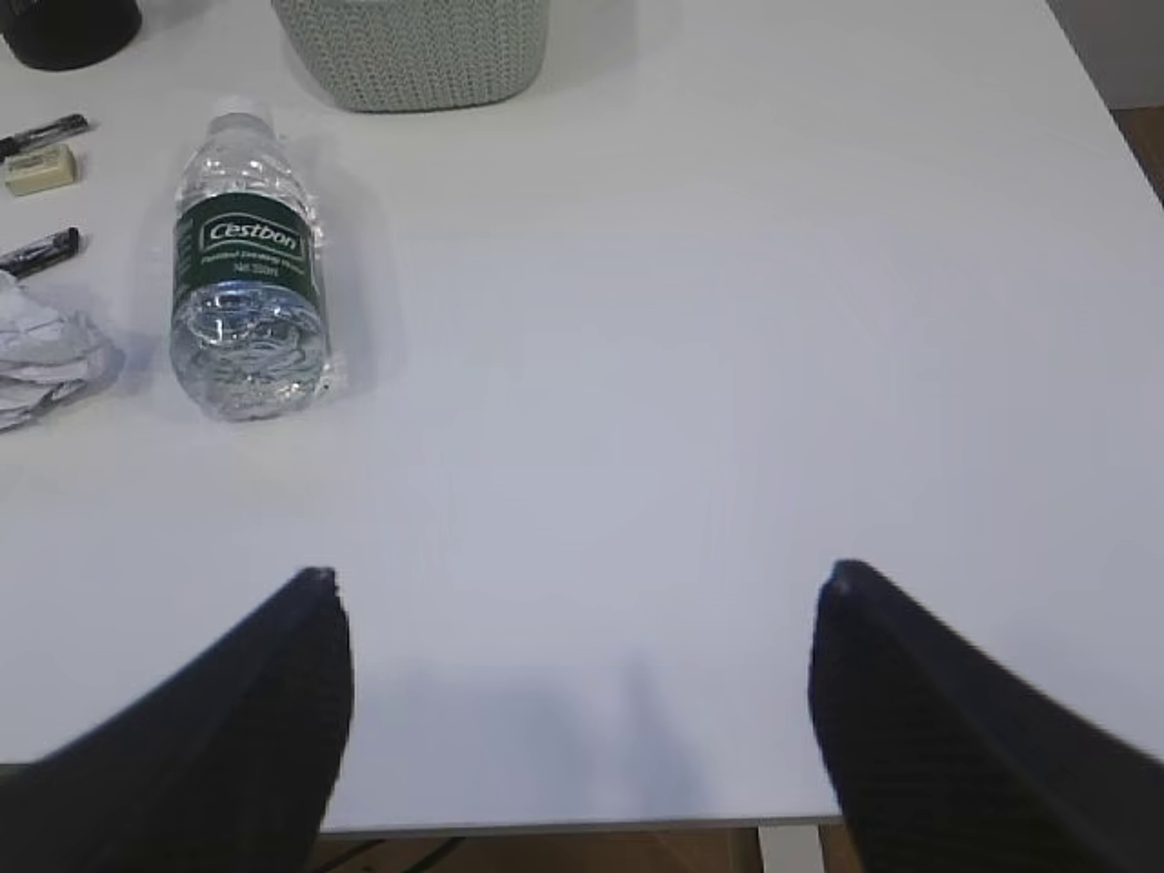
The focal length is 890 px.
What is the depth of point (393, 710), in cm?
32.1
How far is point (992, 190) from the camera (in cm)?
45.0
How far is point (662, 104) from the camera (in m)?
0.50
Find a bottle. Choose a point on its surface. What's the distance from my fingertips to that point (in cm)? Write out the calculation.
Where the fingertips would meet: pixel (577, 589), depth: about 12.1 cm
Bottle: pixel (251, 264), depth: about 36.9 cm
Forward = object depth - fingertip depth = 36.9 - 12.1 = 24.8 cm
Right of the fingertips: about -13.6 cm
Down from the fingertips: about -8.2 cm
Total distance = sqrt(forward^2 + right^2 + down^2) = sqrt(24.8^2 + (-13.6)^2 + (-8.2)^2) = 29.4 cm
